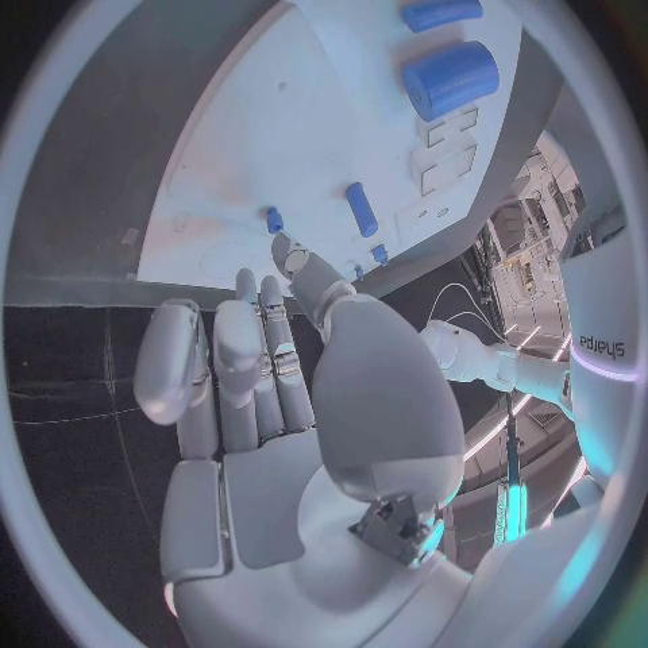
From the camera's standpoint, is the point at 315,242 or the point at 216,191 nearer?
the point at 216,191

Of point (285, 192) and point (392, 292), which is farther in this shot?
point (392, 292)

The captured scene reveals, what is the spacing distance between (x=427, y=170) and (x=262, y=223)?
6.27 inches

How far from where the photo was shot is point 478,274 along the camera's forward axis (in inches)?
24.30

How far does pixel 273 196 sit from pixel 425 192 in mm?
159

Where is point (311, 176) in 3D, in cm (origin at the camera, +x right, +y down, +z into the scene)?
(-0.5, -9.5, 12.9)

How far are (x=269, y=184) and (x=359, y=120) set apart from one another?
7.6 cm

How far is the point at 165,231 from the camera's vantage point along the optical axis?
0.119 m

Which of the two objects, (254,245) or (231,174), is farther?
(254,245)

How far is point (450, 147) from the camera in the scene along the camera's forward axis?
0.111m

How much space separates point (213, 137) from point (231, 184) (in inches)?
1.33

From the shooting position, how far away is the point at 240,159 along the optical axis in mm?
94

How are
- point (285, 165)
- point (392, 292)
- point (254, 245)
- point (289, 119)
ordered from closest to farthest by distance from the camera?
point (289, 119) < point (285, 165) < point (254, 245) < point (392, 292)

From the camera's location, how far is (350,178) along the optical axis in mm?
145

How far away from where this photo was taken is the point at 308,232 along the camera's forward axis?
0.197 meters

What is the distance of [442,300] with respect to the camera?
67.1 centimetres

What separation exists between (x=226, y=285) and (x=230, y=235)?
0.092 metres

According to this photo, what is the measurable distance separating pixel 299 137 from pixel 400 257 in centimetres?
35.6

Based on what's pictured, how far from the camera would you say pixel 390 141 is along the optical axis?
115mm

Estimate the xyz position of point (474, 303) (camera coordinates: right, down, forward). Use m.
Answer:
(0.681, -0.070, 0.616)

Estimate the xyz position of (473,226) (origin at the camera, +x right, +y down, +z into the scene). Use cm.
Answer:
(42.0, -21.0, 35.9)

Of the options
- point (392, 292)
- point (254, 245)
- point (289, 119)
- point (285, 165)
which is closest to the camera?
point (289, 119)

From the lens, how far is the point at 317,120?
0.090 meters
